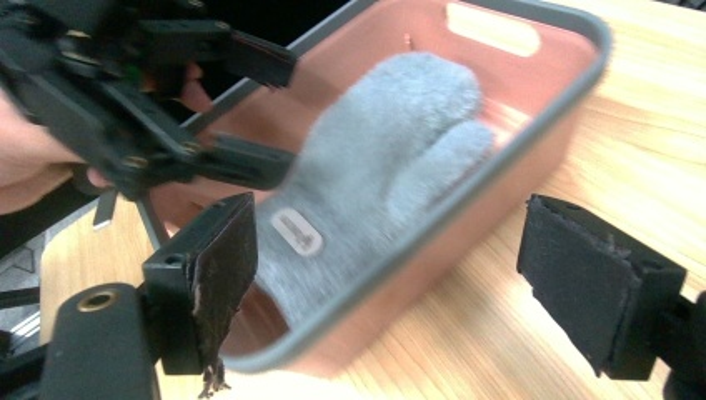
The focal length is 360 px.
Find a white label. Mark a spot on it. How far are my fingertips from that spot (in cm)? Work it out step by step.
Where the fingertips would meet: at (381, 220), depth ≈ 11.2 cm
White label: at (290, 224), depth ≈ 20.8 cm
Forward = object depth - fingertip depth = 20.8 - 11.2 = 9.6 cm
Right of the fingertips ≈ -4.4 cm
Down from the fingertips ≈ 0.8 cm
Distance = √(forward² + right² + down²) = √(9.6² + (-4.4)² + 0.8²) = 10.6 cm
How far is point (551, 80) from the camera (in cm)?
24.1
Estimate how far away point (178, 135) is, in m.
0.151
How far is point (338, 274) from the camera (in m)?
0.189
